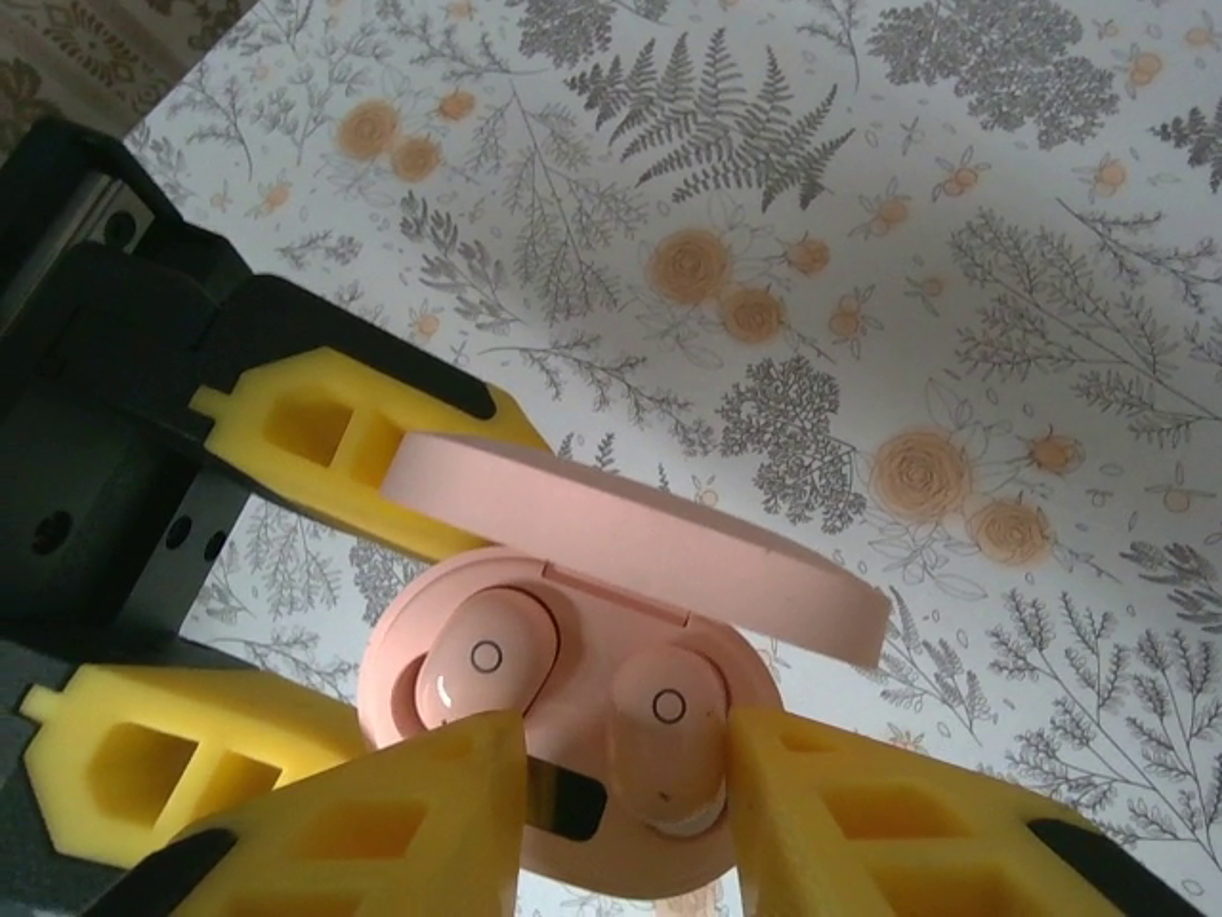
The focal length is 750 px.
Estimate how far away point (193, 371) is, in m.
0.097
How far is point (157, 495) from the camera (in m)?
0.126
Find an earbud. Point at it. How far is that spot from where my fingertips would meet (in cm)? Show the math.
Where the fingertips would meet: at (626, 742), depth ≈ 9.3 cm
Earbud: at (489, 660), depth ≈ 9.3 cm
Forward = object depth − fingertip depth = 9.3 − 9.3 = 0.0 cm
Right of the fingertips ≈ -1.7 cm
Down from the fingertips ≈ -1.0 cm
Total distance = √(forward² + right² + down²) = √(0.0² + (-1.7)² + (-1.0)²) = 2.0 cm
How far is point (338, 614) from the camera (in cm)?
36.6
